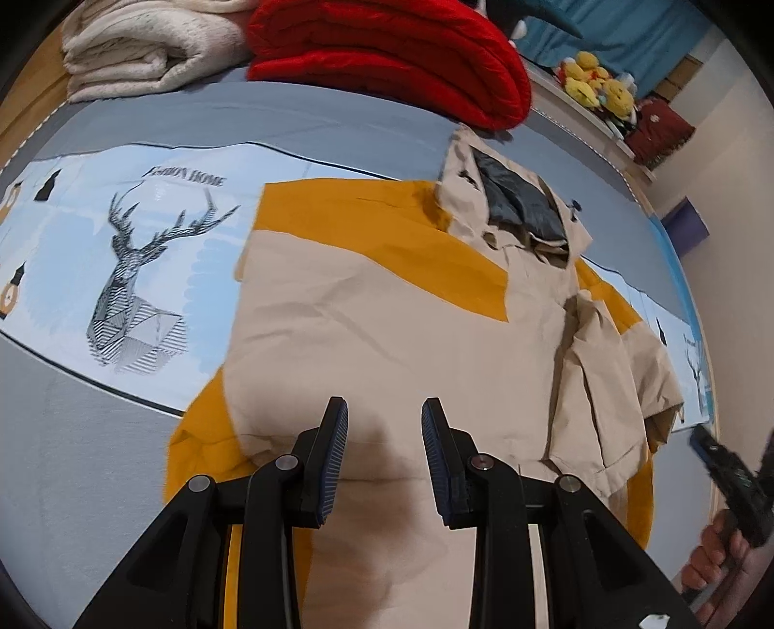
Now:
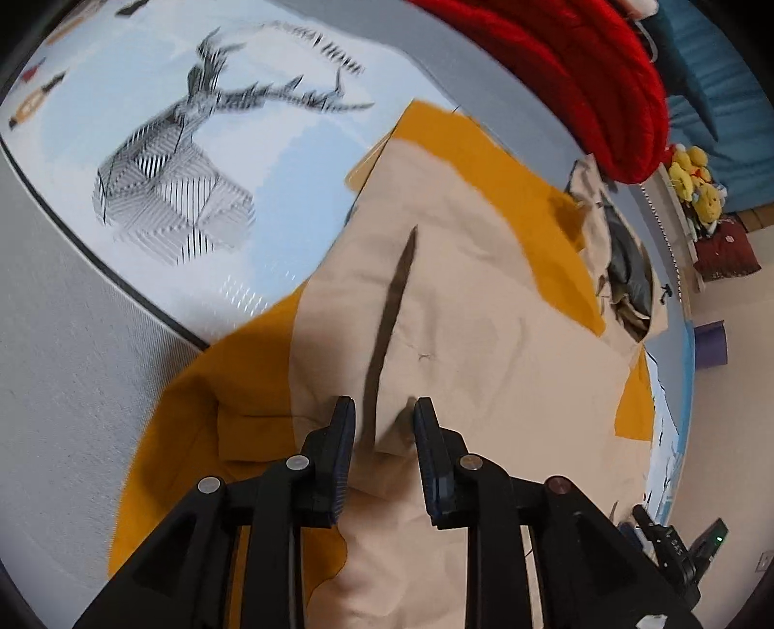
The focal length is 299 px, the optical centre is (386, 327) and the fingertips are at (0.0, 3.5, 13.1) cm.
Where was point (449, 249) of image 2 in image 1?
[309, 294]
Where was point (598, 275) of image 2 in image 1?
[480, 235]
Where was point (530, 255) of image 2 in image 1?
[383, 260]
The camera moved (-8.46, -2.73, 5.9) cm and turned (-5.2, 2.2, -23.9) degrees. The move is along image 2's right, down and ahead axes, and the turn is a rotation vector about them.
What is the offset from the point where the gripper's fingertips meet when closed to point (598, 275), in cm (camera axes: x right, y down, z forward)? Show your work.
Match in image 1: (480, 235)
Lens distortion: too large to triangulate
Estimated depth ≈ 24.2 cm
Right of the camera ≈ 21.4 cm
Down from the camera ≈ -5.3 cm
From the fingertips = (right, down, depth) − fingertips = (21.4, -5.3, 24.2) − (0.0, 3.5, 13.1) = (21.4, -8.8, 11.1) cm
If I closed now, would that point be between the fingertips? no
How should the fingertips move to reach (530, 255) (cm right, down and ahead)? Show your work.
Match in image 1: (383, 260)
Lens distortion: too large to triangulate
Estimated depth ≈ 19.3 cm
Right of the camera ≈ 10.4 cm
Down from the camera ≈ -5.2 cm
From the fingertips = (right, down, depth) − fingertips = (10.4, -5.2, 19.3) − (0.0, 3.5, 13.1) = (10.4, -8.7, 6.2) cm
If I closed now, would that point be between the fingertips? no
